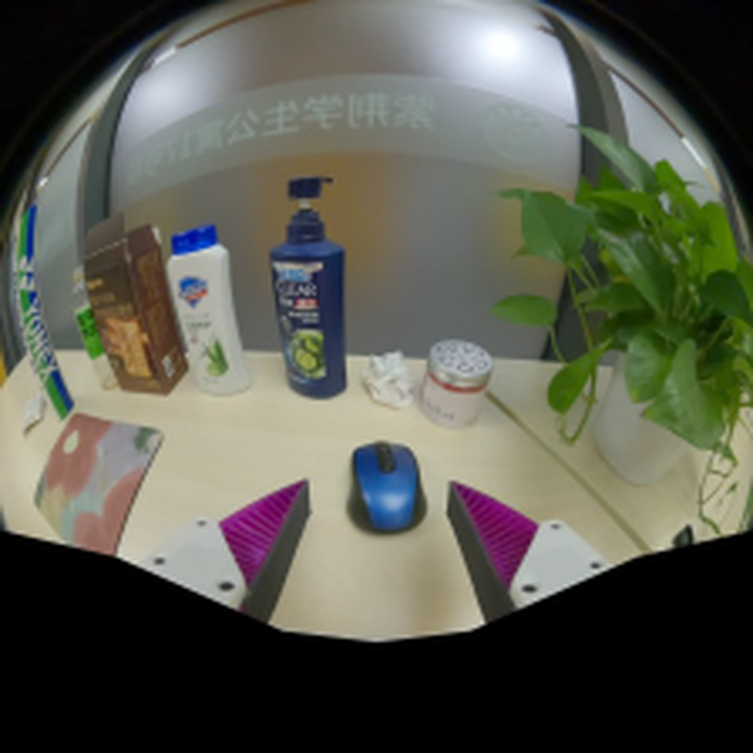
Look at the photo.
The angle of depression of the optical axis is 36°.
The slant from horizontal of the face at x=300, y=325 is 90°.
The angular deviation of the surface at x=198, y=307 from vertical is 1°.
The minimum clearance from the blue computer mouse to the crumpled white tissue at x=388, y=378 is 8.6 cm.
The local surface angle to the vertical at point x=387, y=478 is 87°.
